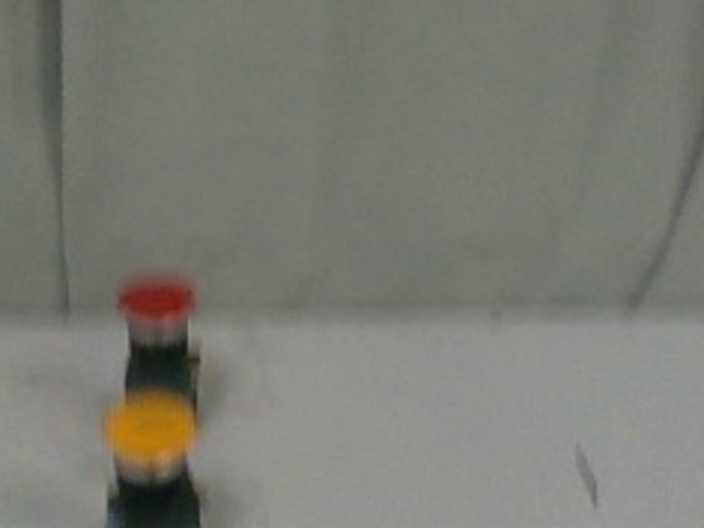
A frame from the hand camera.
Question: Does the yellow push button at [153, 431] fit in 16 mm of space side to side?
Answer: no

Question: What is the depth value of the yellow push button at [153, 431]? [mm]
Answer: Estimated at 471 mm.

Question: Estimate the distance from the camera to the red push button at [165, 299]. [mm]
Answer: Estimated at 561 mm.

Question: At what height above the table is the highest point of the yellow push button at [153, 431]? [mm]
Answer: It reaches 75 mm.

